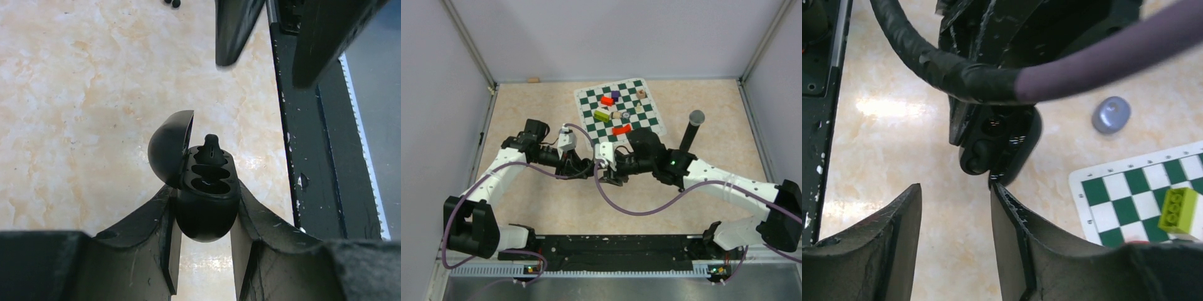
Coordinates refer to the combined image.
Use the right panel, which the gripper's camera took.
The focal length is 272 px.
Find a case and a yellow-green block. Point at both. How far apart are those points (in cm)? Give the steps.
Case: pixel (1002, 141), depth ≈ 17.3 cm
Yellow-green block: pixel (1176, 210), depth ≈ 38.1 cm
Gap across the image ≈ 29.3 cm
Depth gap = 38.1 - 17.3 = 20.8 cm
Total distance = √(gap across the image² + depth gap²) = √(29.3² + 20.8²) = 35.9 cm
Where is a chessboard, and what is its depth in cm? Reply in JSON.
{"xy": [1149, 195], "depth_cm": 40.6}
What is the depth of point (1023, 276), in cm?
7.3
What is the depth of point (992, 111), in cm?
16.5
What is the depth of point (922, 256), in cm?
33.1
